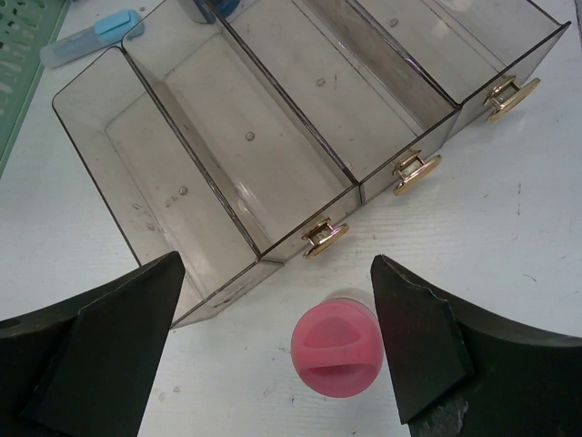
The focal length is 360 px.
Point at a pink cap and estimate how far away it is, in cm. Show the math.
Location: (336, 340)
Opposite edges: (337, 299), (337, 397)
Span in pixels = 397 - 299 = 98 px
True span ≈ 4.2 cm
Depth = focal length × true span / span in pixels = 360 × 4.2 / 98 = 15.4 cm
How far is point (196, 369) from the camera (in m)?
0.298
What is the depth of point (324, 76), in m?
0.311
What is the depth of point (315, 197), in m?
0.296
